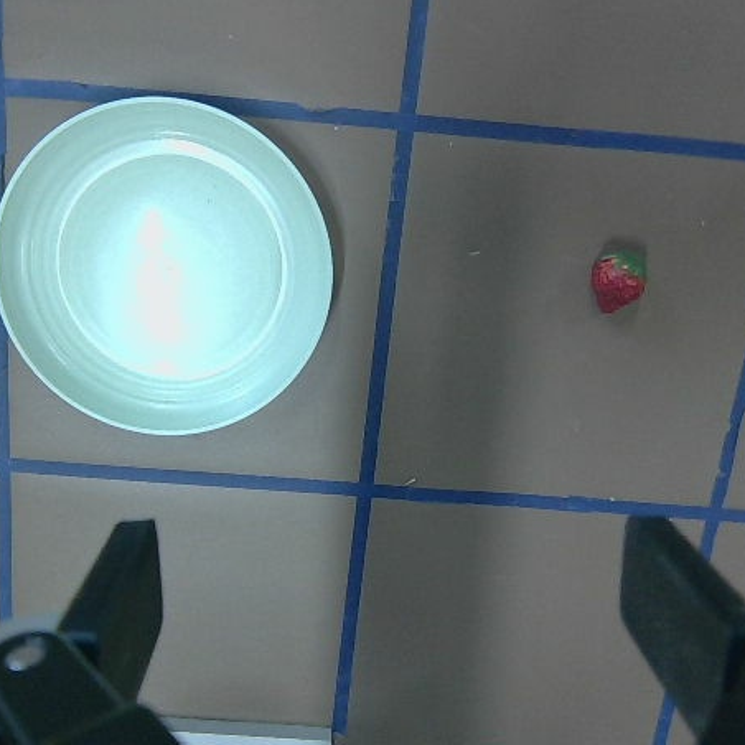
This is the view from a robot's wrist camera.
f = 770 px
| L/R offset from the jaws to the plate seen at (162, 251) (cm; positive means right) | -12 |
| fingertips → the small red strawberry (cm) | 34 |
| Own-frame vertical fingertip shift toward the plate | up |
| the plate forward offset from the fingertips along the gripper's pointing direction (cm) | 31 |
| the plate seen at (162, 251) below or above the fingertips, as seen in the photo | above |
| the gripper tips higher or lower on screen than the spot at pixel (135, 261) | lower |
